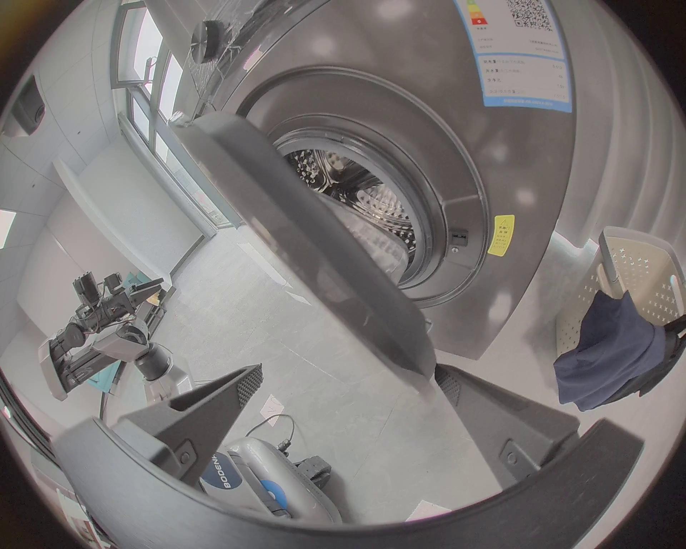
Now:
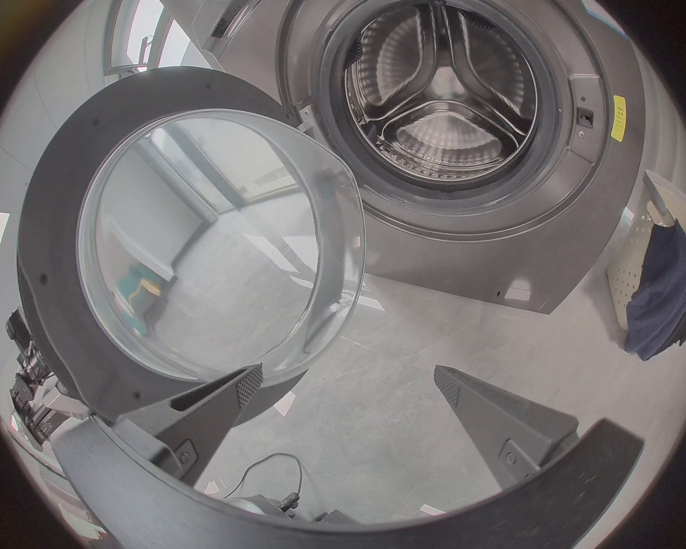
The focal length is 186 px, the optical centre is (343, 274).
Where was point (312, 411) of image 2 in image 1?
[280, 418]
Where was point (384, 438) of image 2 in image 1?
[330, 444]
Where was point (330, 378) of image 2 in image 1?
[295, 393]
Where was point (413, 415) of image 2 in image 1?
[352, 428]
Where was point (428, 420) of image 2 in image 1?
[363, 434]
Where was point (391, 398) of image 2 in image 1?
[337, 413]
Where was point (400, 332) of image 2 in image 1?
[350, 362]
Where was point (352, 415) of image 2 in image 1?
[308, 424]
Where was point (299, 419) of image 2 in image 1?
[270, 423]
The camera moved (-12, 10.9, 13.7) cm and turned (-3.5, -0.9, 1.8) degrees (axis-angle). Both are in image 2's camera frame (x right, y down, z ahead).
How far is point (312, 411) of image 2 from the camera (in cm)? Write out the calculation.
In image 1: (280, 418)
Lens distortion: too large to triangulate
Depth: about 48.1 cm
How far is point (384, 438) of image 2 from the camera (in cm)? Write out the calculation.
In image 1: (330, 444)
Lens distortion: too large to triangulate
Depth: about 36.4 cm
